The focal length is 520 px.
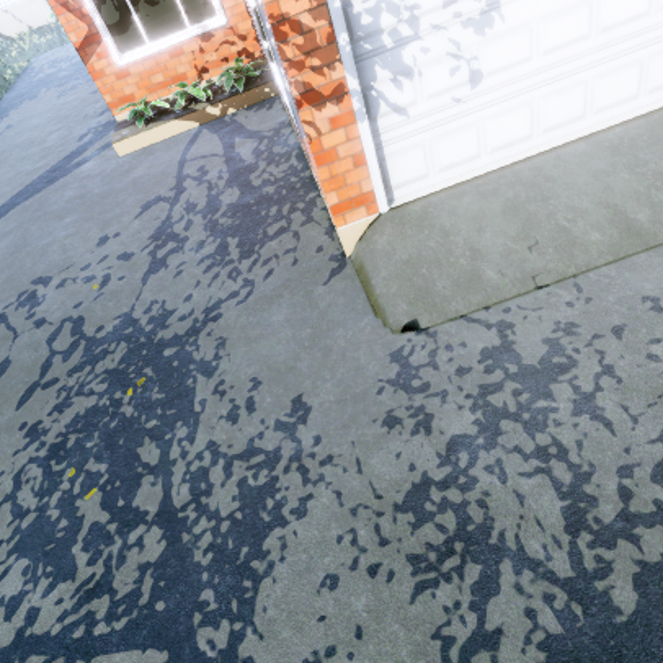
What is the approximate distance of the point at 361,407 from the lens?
12.6 feet

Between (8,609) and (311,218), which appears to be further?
(311,218)

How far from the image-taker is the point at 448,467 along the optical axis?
10.9ft

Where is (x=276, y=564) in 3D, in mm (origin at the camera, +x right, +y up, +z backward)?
(-339, -1439, -3179)

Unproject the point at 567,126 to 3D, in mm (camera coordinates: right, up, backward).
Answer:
(2161, 1871, -4873)

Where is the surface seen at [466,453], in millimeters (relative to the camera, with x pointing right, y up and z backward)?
(865, -788, -3353)

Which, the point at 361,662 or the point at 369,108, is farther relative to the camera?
the point at 369,108

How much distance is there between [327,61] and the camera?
13.1 feet

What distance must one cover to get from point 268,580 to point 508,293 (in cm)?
277

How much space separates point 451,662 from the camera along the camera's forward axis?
2.58 meters

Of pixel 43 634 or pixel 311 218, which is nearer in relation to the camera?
pixel 43 634

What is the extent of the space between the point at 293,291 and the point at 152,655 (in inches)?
123

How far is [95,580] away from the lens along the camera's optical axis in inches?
136

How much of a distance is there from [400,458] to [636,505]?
135cm

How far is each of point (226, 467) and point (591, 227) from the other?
3479 millimetres

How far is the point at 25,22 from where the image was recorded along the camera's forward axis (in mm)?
21446

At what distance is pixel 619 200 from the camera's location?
173 inches

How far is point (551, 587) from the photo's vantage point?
2694 mm

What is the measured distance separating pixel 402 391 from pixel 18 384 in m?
3.93

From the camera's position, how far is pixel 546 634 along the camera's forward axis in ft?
8.38

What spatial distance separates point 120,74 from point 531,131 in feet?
24.1

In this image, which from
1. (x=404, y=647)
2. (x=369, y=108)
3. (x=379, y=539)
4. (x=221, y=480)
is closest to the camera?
(x=404, y=647)

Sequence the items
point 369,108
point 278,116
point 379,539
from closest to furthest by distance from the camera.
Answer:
1. point 379,539
2. point 369,108
3. point 278,116
